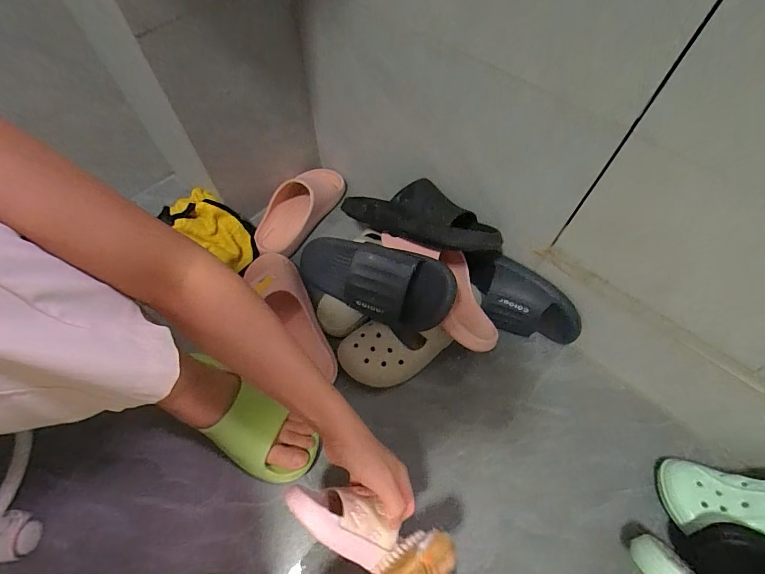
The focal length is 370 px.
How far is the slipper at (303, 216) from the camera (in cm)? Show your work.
Edge pixels: (336, 171), (260, 255)
Physical size across the view ≈ 21.5 cm
Size in the image = √((336 - 260)² + (255 - 171)²) = 113 px
Distance from the camera = focal length · physical size / size in the image = 370 · 21.5 / 113 = 70.4 cm
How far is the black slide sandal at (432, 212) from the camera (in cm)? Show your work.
Edge pixels: (346, 197), (503, 244)
Physical size across the view ≈ 24.4 cm
Size in the image = √((503 - 346)² + (244 - 197)²) = 164 px
Distance from the camera = focal length · physical size / size in the image = 370 · 24.4 / 164 = 55.0 cm
